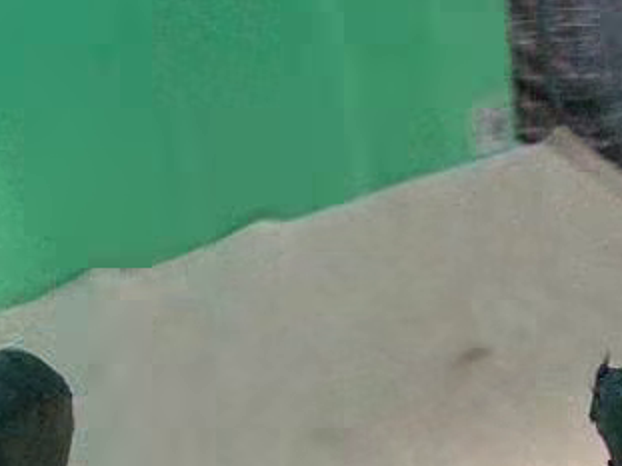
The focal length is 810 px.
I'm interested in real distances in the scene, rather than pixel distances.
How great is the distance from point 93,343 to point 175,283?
0.049m

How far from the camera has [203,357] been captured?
1.040ft

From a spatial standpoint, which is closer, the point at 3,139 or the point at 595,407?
the point at 595,407

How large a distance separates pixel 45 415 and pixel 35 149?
0.295 m

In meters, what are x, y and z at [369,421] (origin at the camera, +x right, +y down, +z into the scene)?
(0.019, 0.061, 0.259)

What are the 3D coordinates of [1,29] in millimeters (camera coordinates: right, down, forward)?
(-131, -85, 346)

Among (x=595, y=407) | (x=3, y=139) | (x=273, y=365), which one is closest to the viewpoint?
(x=595, y=407)

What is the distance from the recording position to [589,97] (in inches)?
21.68

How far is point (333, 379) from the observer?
28.4cm

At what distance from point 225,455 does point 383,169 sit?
18.7cm

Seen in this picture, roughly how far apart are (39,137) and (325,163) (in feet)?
0.434

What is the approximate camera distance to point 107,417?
0.974 ft

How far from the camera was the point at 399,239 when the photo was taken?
0.361 m

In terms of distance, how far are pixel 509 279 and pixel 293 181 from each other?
126mm

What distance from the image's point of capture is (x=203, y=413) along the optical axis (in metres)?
0.285

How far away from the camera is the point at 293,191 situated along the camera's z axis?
1.302 ft

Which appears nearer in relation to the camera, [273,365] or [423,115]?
[273,365]

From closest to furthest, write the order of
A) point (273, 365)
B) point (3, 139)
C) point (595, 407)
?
point (595, 407)
point (273, 365)
point (3, 139)

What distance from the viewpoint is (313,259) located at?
36.4cm

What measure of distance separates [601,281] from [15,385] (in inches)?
9.86

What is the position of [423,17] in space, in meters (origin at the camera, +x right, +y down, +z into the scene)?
(0.050, -0.096, 0.380)

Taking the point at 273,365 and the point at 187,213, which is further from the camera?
the point at 187,213

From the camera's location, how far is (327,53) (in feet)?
1.235
